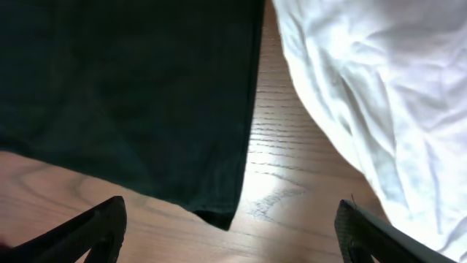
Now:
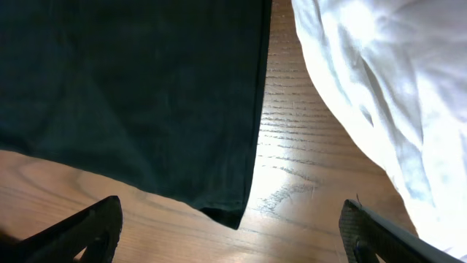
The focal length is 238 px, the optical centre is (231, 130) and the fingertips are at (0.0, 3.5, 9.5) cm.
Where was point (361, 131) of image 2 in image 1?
[343, 140]
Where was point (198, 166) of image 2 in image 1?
[193, 172]
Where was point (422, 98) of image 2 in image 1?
[393, 111]
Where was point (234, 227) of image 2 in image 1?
[227, 229]
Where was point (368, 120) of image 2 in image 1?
[347, 130]
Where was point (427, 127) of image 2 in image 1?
[398, 136]
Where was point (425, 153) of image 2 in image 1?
[398, 159]
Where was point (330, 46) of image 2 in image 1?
[313, 66]
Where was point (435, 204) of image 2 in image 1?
[408, 204]
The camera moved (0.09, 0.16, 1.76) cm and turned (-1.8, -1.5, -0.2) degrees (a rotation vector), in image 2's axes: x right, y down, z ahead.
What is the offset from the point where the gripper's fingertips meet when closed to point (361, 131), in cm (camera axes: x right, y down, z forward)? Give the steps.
Match in image 1: (343, 140)
Lens distortion: small, but the parallax is too slight for a reliable depth
Depth by eye ≈ 15.8 cm
Right of the camera = (x - centre x) · depth / focal length = (361 - 231) · 15.8 / 238 = 8.6 cm
Down from the camera = (y - centre y) · depth / focal length = (131 - 130) · 15.8 / 238 = 0.1 cm
Offset = (right, down, depth) - fingertips = (8.6, 0.1, 15.8) - (0.0, 3.5, 9.5) = (8.6, -3.4, 6.3) cm
Between the fingers? no
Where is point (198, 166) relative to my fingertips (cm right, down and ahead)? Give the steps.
Match in image 1: (193, 172)
Lens distortion: small
Without the rotation = (193, 172) rotated by (1.8, 1.5, 0.2) degrees = (199, 164)
Shift in y = 164 - 166 = -2 px, too small to triangulate
Depth by eye ≈ 21.9 cm
Right of the camera = (x - centre x) · depth / focal length = (198 - 231) · 21.9 / 238 = -3.0 cm
Down from the camera = (y - centre y) · depth / focal length = (166 - 130) · 21.9 / 238 = 3.3 cm
Offset = (right, down, depth) - fingertips = (-3.0, 3.3, 21.9) - (0.0, 3.5, 9.5) = (-3.0, -0.2, 12.4) cm
Between the fingers? no
